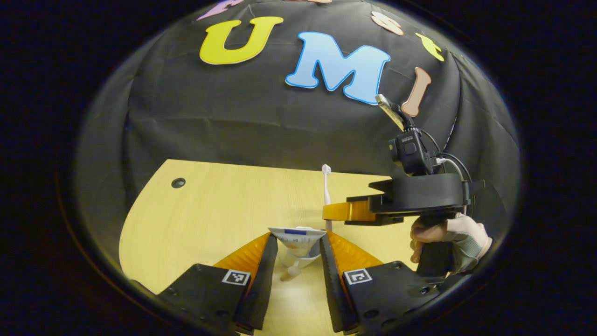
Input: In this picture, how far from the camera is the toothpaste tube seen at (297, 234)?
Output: The toothpaste tube seen at (297, 234) sits about 0.119 m away.
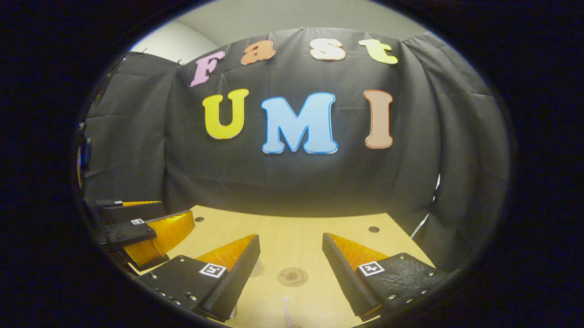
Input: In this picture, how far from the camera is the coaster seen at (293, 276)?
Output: The coaster seen at (293, 276) sits about 0.280 m away.
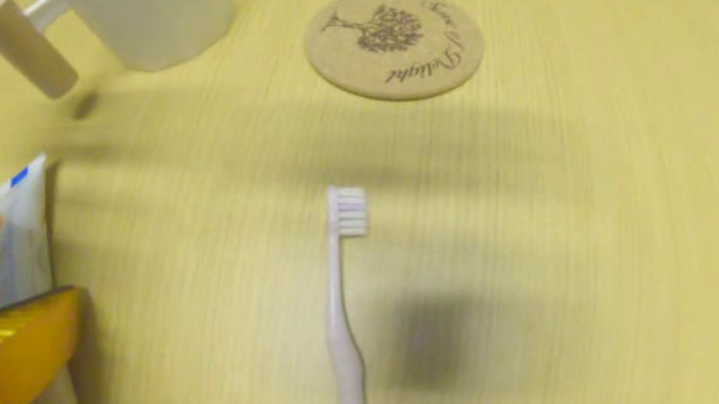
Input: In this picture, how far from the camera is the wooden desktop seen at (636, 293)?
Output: The wooden desktop seen at (636, 293) sits about 0.148 m away.
